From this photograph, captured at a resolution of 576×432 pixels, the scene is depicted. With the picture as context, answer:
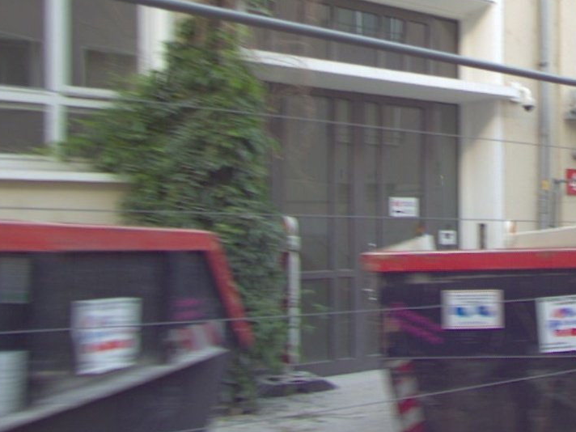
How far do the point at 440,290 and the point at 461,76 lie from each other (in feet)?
14.1

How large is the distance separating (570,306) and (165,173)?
11.7ft

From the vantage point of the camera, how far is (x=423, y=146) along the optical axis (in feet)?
29.0

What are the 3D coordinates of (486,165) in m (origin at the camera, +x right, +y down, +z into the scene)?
(2.25, -0.55, 8.87)

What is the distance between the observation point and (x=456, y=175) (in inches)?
362

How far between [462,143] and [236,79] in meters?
3.60

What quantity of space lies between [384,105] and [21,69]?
199 inches

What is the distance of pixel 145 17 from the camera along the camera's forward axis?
23.7 ft

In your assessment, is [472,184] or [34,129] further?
[34,129]

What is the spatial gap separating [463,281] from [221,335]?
2.87 meters

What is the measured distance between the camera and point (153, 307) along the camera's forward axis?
13.5 feet

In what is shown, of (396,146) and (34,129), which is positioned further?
(396,146)

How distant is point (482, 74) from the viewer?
8934mm

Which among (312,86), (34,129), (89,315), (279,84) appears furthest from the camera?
(34,129)

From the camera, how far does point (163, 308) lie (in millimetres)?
4152

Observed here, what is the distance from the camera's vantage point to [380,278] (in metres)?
4.52

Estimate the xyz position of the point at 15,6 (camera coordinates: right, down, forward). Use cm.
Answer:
(-336, -258, 1118)

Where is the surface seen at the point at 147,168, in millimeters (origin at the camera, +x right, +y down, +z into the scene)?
(-1063, -362, 6727)

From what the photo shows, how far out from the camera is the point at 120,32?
8.39 meters

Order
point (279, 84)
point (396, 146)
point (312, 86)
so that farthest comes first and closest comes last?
1. point (396, 146)
2. point (312, 86)
3. point (279, 84)

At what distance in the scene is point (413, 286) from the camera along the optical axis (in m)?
4.47

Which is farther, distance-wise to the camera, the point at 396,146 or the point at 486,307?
the point at 396,146

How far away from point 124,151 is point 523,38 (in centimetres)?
482
